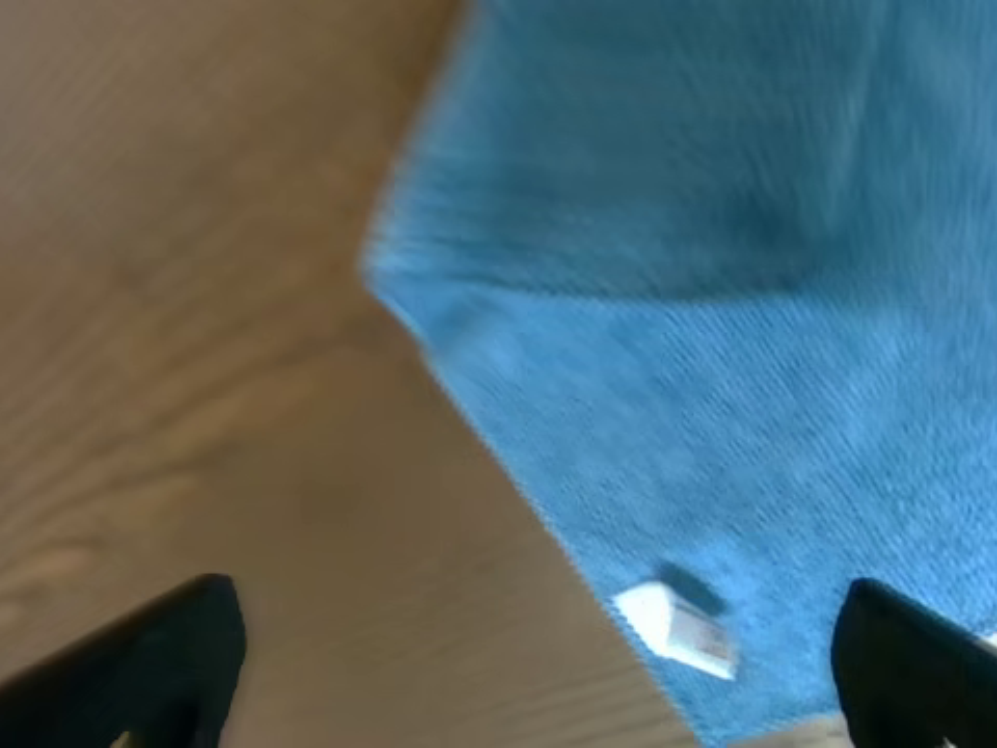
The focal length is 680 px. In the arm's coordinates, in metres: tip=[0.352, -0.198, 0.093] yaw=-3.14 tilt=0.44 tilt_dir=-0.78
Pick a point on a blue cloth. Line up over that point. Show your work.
Blue cloth: at (784, 252)
Spot straight below the gripper: (640, 449)
Gap right in the picture: about 0.034 m
Gap up in the picture: about 0.053 m
Picture right, in the arm's axes = (cos(yaw), sin(yaw)) = (cos(-3.14), sin(-3.14)) = (-1.000, -0.002)
Picture up, in the arm's axes = (-sin(yaw), cos(yaw)) = (0.002, -1.000)
Move = gap right * picture right + gap up * picture up = 0.034 * (-1.000, -0.002) + 0.053 * (0.002, -1.000) = (-0.034, -0.053) m
Goal = tip + move = (0.352, -0.198) + (-0.034, -0.053) = (0.318, -0.251) m
Distance to move = sqrt((-0.034)^2 + (-0.053)^2) = 0.063 m
Lined up to begin with (within 0.02 m)? 0.063 >= 0.02, so no
